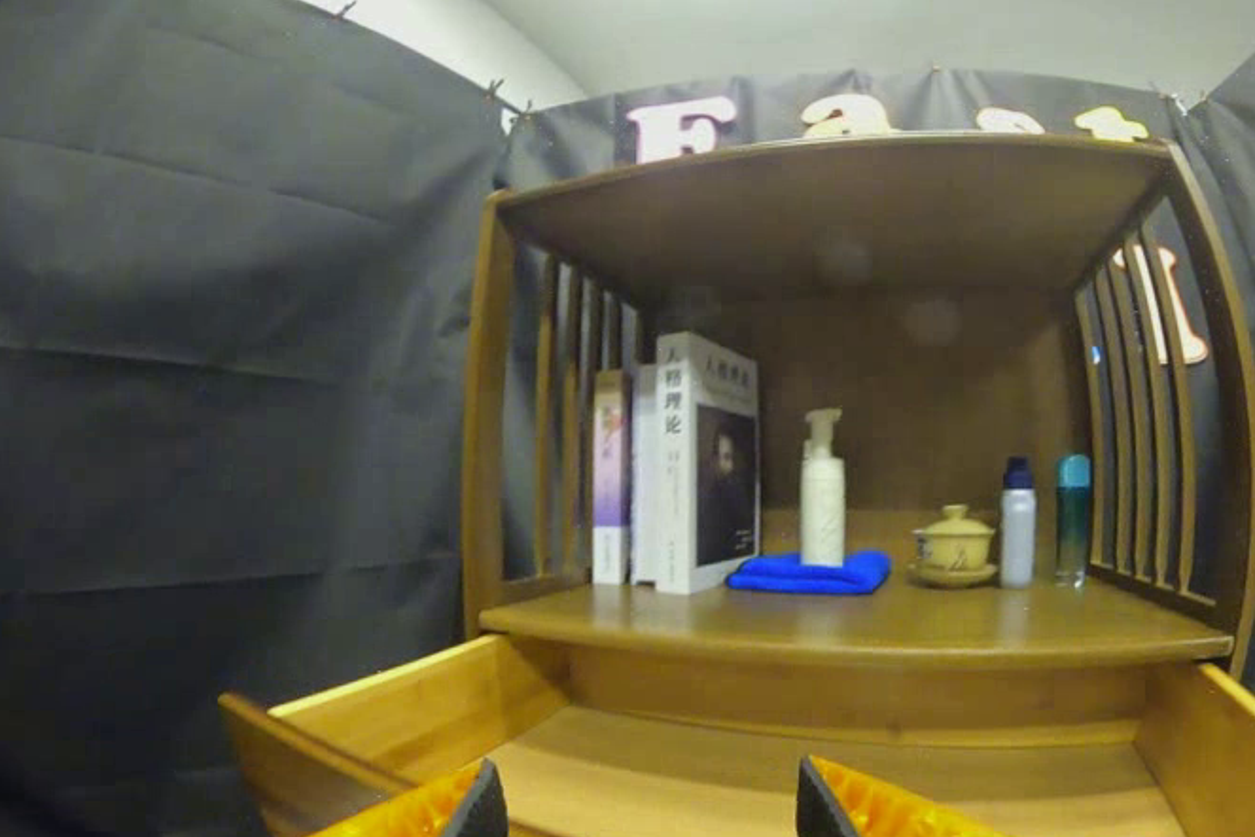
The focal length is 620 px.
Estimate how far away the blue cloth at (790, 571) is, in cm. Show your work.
Real span ≈ 14.7 cm
Edge pixels: (735, 571), (890, 571)
Span in the image = 890 - 735 = 155 px
Distance = focal length * real span / span in the image = 620 * 14.7 / 155 = 58.8 cm
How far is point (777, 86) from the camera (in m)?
1.225
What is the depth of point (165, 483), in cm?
68.2
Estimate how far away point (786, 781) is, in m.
0.376
